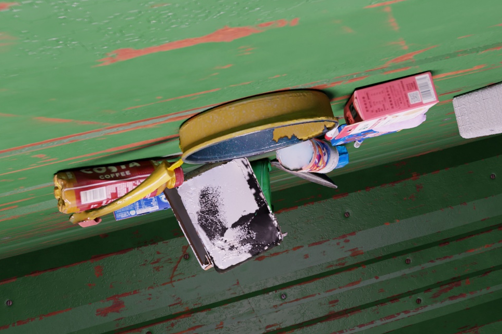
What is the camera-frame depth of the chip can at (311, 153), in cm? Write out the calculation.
Edges: (275, 152), (338, 156)
Physical size across the view ≈ 12.2 cm
Size in the image = sqrt((338 - 275)^2 + (156 - 152)^2) = 63 px
Focal length ≈ 480 px
Distance = focal length * physical size / size in the image = 480 * 12.2 / 63 = 93.0 cm
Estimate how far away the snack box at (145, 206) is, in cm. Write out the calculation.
Edges: (114, 216), (168, 200)
Physical size across the view ≈ 13.0 cm
Size in the image = sqrt((168 - 114)^2 + (216 - 200)^2) = 56 px
Distance = focal length * physical size / size in the image = 480 * 13.0 / 56 = 111.4 cm
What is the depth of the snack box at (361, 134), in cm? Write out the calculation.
Edges: (326, 139), (398, 130)
Physical size across the view ≈ 14.2 cm
Size in the image = sqrt((398 - 326)^2 + (139 - 130)^2) = 73 px
Distance = focal length * physical size / size in the image = 480 * 14.2 / 73 = 93.4 cm
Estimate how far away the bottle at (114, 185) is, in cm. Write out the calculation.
Edges: (53, 177), (161, 162)
Physical size across the view ≈ 16.0 cm
Size in the image = sqrt((161 - 53)^2 + (177 - 162)^2) = 109 px
Distance = focal length * physical size / size in the image = 480 * 16.0 / 109 = 70.5 cm
